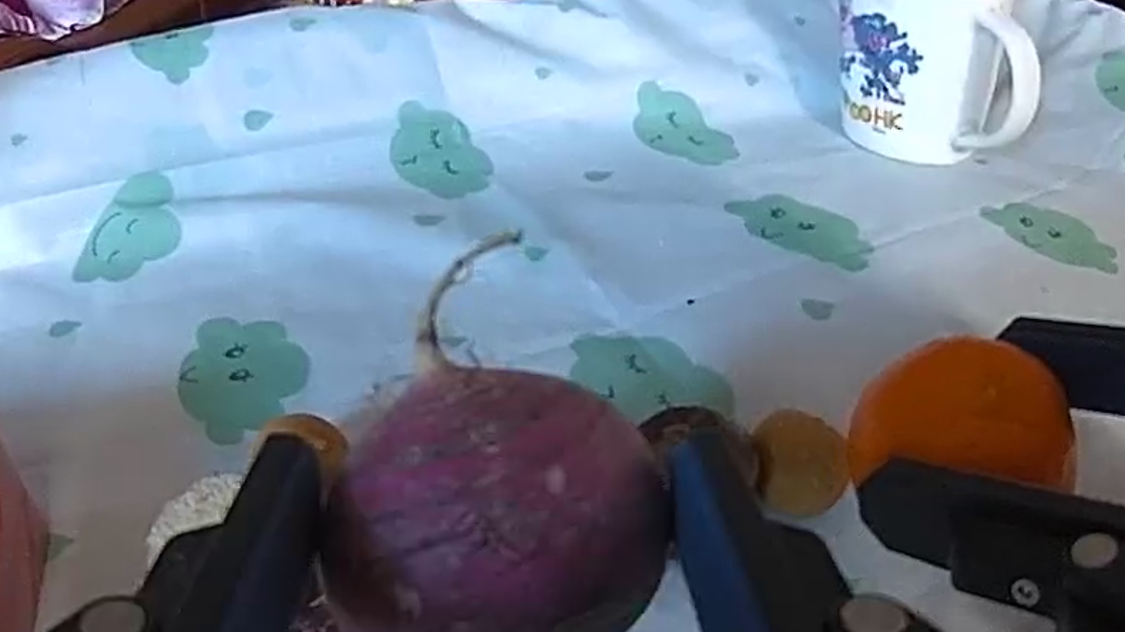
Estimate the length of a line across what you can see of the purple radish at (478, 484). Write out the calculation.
Physical span: about 4.5 cm
Opposite edges: (339, 473), (671, 501)
Span in pixels = sqrt((671 - 339)^2 + (501 - 473)^2) = 333 px
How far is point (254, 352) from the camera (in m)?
0.283
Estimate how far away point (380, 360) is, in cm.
27.6
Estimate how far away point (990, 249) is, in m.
0.313
